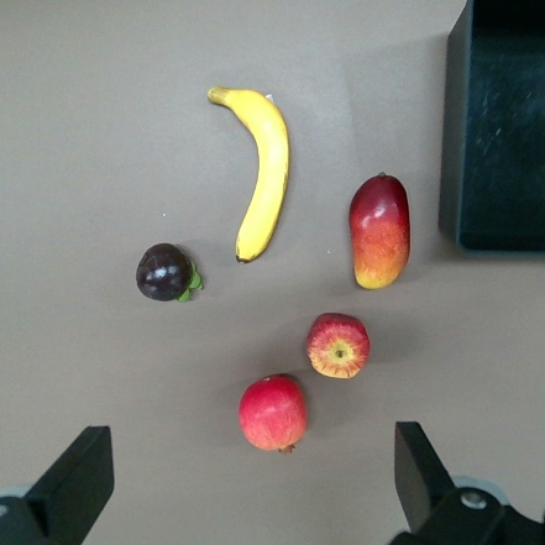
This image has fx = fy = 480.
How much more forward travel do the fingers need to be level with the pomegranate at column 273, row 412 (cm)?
33.5 cm.
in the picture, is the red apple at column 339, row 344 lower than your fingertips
No.
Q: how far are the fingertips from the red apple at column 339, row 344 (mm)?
338 mm.
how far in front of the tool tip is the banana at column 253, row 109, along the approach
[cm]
35.3 cm.
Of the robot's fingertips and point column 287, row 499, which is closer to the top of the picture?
The robot's fingertips.
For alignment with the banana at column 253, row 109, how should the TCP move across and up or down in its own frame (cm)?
Left 2.5 cm, up 18.3 cm.
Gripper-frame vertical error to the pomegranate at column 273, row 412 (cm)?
Down 13.7 cm.
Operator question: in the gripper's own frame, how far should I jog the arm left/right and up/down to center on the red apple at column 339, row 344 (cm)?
Right 6.4 cm, down 6.0 cm.
